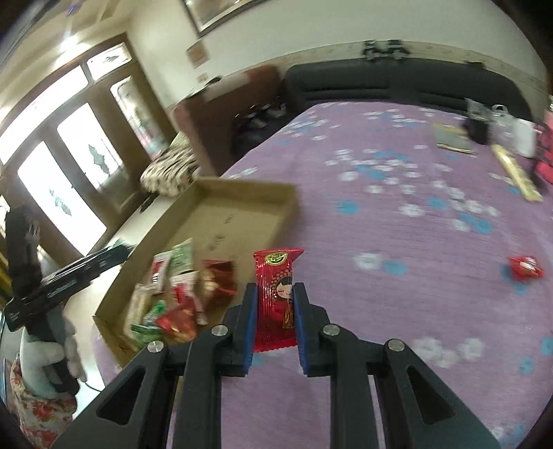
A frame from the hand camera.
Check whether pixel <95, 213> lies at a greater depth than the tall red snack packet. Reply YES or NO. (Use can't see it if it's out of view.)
YES
